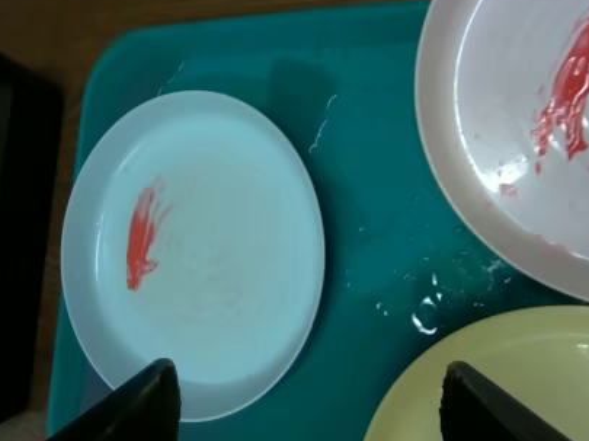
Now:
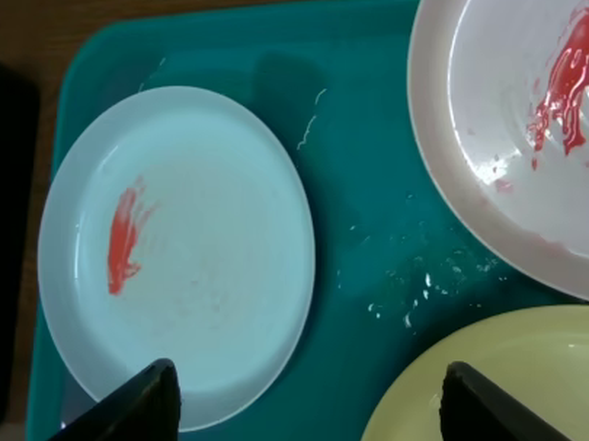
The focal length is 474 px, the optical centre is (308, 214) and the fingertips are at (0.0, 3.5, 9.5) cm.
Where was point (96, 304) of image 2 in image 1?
[115, 299]
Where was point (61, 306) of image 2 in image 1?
[82, 300]
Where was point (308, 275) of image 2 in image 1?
[318, 274]
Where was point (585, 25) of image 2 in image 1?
out of view
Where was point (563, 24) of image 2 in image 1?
[567, 32]
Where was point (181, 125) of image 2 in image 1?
[198, 128]
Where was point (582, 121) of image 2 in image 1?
[585, 127]
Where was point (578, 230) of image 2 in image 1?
[580, 233]
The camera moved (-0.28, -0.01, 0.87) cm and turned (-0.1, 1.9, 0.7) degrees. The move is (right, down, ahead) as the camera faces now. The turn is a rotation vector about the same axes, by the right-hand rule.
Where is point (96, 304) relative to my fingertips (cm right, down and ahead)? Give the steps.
In image 1: (115, 299)
Lens distortion: small
With the camera's turn undone = (115, 299) rotated by (0.1, -1.9, -0.7) degrees = (98, 302)
Disparity in x = 98 - 96 = 2 px, too small to triangulate
Depth ≈ 29.4 cm
Right of the camera = (x - centre x) * depth / focal length = (96 - 308) * 29.4 / 474 = -13.1 cm
Down from the camera = (y - centre y) * depth / focal length = (304 - 214) * 29.4 / 474 = 5.6 cm
Offset = (right, down, depth) - fingertips = (-13.1, 5.6, 29.4) - (0.0, 3.5, 9.5) = (-13.1, 2.1, 19.9) cm
Is that point where the fingertips would close? no
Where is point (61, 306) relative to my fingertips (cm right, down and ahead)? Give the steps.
In image 1: (82, 300)
Lens distortion: small
With the camera's turn undone = (82, 300) rotated by (0.1, -1.9, -0.7) degrees = (64, 303)
Disparity in x = 64 - 61 = 3 px, too small to triangulate
Depth ≈ 29.2 cm
Right of the camera = (x - centre x) * depth / focal length = (61 - 308) * 29.2 / 474 = -15.2 cm
Down from the camera = (y - centre y) * depth / focal length = (306 - 214) * 29.2 / 474 = 5.7 cm
Offset = (right, down, depth) - fingertips = (-15.2, 5.7, 29.2) - (0.0, 3.5, 9.5) = (-15.2, 2.2, 19.7) cm
Is that point where the fingertips would close? no
